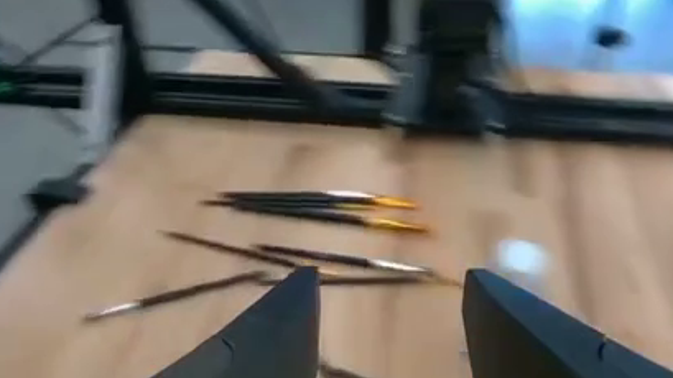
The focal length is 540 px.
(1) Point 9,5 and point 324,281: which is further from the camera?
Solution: Point 9,5
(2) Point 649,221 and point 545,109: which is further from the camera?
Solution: Point 545,109
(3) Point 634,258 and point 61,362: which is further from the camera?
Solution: Point 634,258
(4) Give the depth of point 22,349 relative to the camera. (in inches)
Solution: 15.1 inches
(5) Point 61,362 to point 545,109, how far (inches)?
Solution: 20.9 inches
